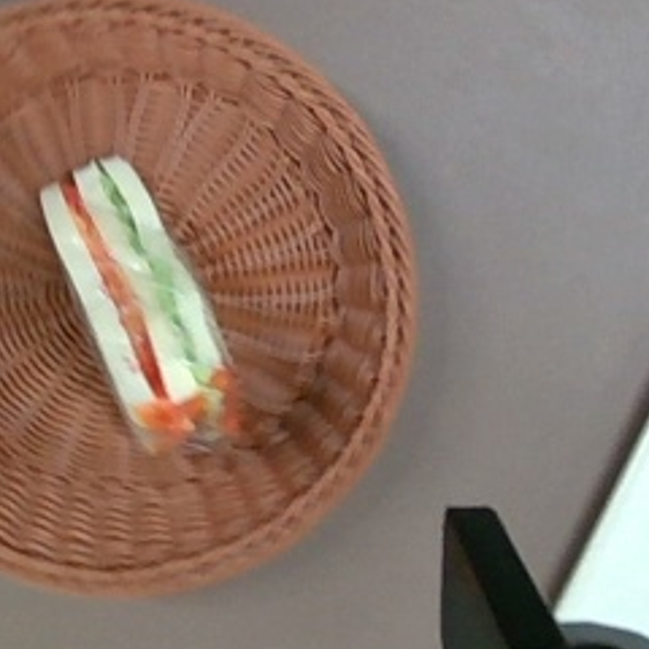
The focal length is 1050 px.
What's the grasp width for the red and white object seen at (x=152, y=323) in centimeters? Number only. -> 5.0
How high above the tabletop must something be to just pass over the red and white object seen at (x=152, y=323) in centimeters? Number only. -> 13.1
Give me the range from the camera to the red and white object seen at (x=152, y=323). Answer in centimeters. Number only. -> 45.1
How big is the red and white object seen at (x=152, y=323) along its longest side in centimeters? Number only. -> 14.7
